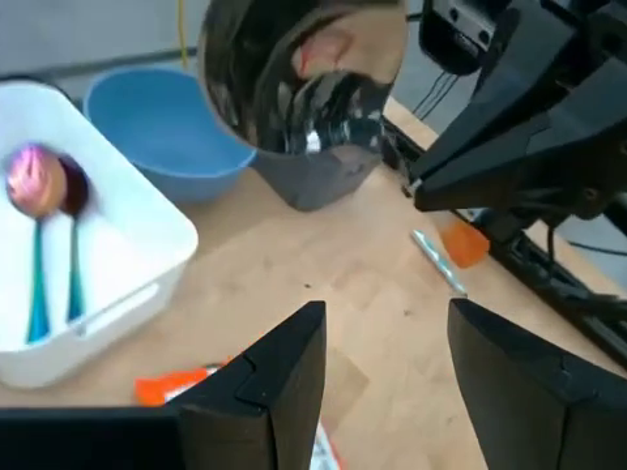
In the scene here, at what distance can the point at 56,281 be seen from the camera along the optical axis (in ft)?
1.077

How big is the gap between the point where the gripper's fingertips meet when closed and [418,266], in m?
0.397

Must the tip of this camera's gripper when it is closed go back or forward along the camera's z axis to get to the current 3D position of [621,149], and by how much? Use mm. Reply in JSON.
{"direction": "forward", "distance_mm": 22}

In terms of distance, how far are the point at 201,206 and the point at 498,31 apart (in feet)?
1.094

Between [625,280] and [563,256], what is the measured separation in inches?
5.19

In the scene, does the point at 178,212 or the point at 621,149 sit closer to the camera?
the point at 621,149

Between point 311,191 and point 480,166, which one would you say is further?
point 311,191

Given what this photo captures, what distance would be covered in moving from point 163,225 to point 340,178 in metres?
0.195

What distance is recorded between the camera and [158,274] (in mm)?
283

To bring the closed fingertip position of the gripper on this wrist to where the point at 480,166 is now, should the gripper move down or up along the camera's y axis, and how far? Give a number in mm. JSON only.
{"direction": "up", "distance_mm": 42}

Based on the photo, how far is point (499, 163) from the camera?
132mm

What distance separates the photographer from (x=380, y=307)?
43.2 cm

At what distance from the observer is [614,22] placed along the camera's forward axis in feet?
0.441

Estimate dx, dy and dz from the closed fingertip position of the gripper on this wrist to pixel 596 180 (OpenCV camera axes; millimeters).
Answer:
(83, -40, 35)

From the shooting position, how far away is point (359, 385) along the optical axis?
0.367 metres

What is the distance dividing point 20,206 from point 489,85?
36.1cm

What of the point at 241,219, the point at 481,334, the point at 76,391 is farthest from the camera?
the point at 241,219

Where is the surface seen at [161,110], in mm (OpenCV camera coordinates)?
(-154, -127, 444)

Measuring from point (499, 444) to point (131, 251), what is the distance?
0.347 m

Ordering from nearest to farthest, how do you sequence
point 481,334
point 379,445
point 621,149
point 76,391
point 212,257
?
point 481,334 → point 621,149 → point 76,391 → point 379,445 → point 212,257

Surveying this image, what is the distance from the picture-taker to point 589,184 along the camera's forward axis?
146mm

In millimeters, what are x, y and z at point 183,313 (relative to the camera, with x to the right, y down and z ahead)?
(-105, 64, 353)

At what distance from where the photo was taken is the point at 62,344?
0.254 meters

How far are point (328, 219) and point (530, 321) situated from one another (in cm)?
28.2

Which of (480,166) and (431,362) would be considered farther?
(431,362)

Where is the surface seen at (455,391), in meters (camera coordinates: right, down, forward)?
(0.138, 0.152, 0.398)

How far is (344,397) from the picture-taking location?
355 mm
